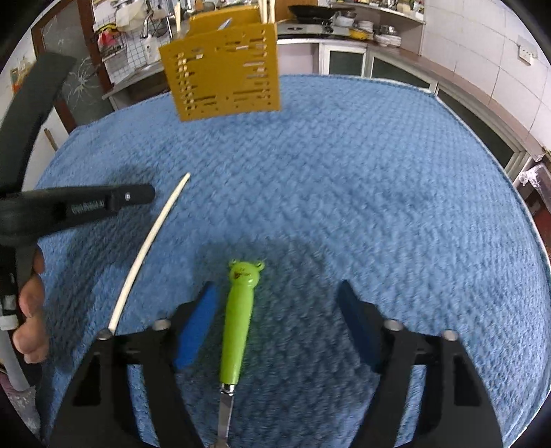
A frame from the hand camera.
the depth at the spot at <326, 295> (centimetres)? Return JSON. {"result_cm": 12.9}
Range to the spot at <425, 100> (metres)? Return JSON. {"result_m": 0.315}
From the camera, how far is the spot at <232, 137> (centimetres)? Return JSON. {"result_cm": 23.0}
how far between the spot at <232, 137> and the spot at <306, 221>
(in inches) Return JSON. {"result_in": 5.6}
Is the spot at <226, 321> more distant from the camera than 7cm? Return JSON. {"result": true}
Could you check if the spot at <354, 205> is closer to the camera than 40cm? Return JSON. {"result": true}
